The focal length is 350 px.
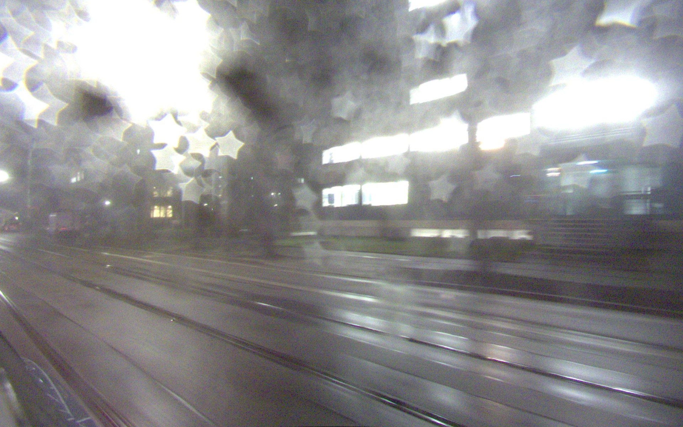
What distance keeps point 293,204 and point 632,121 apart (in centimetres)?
2558

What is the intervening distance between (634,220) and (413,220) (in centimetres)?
1183

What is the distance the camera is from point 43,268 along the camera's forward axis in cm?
1101

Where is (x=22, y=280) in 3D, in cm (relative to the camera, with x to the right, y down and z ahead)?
(-763, 162, 864)

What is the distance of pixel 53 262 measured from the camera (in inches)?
496

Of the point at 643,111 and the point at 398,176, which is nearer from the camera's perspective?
the point at 643,111

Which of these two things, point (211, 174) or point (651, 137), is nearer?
point (651, 137)

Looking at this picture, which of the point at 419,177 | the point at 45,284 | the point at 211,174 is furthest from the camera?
the point at 211,174

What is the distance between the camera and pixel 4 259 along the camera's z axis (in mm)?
13285

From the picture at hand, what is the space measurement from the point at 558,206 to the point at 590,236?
417cm

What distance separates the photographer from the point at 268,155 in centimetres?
1409

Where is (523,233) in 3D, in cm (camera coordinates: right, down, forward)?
(1830, 207, 3470)

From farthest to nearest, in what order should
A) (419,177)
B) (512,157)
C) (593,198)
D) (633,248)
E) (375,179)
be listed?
(375,179)
(419,177)
(512,157)
(593,198)
(633,248)

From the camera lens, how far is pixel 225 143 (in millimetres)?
16787

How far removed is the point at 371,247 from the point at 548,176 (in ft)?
32.4

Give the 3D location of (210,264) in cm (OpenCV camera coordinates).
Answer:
(-419, 168, 1184)

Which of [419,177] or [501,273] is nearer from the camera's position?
[501,273]

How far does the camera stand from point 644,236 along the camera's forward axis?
1451 cm

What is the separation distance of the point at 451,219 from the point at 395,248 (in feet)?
23.2

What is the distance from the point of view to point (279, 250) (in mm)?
16240

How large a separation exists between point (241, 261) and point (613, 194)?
15.7 metres

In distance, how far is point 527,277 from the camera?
25.7 feet

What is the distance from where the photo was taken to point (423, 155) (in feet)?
75.0
